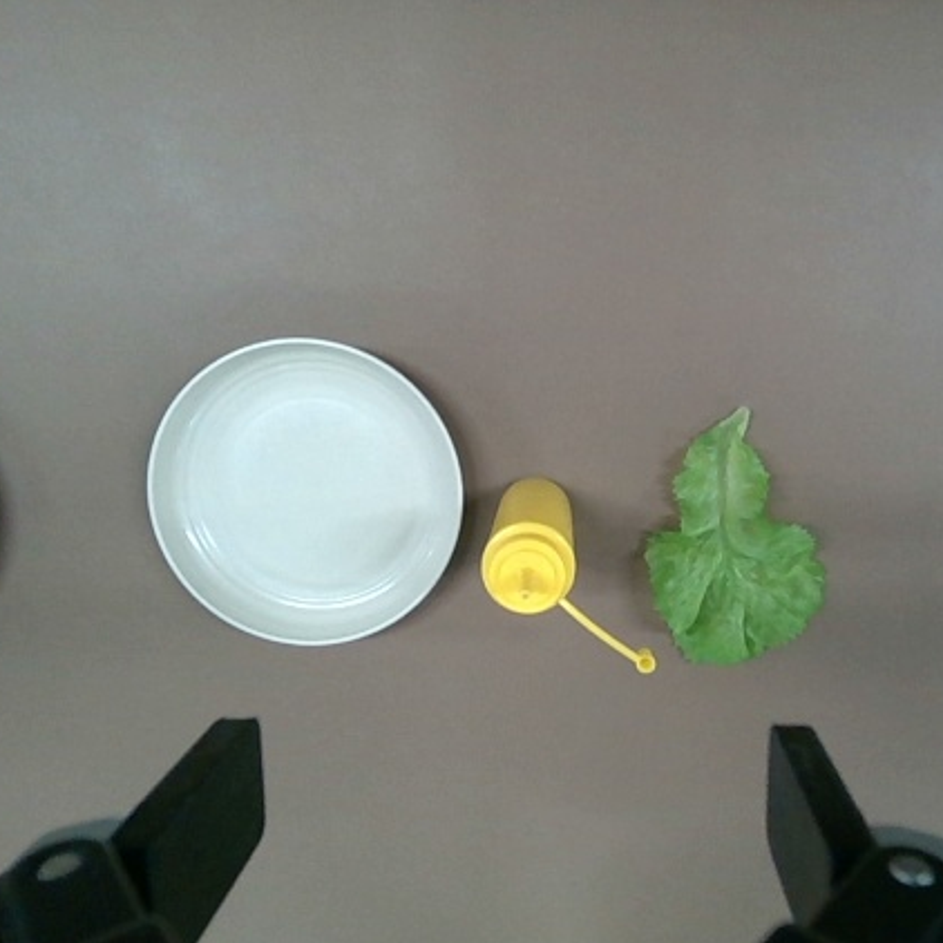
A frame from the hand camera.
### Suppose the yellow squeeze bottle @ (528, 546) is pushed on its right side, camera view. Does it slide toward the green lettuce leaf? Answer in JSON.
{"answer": "no"}

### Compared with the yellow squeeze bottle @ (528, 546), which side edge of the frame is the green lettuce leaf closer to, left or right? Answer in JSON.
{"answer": "right"}

